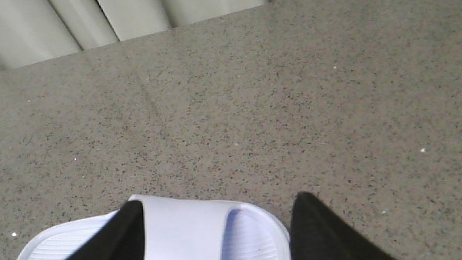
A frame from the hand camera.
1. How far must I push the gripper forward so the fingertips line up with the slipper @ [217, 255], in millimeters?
113
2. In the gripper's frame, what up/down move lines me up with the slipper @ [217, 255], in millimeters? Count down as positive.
108
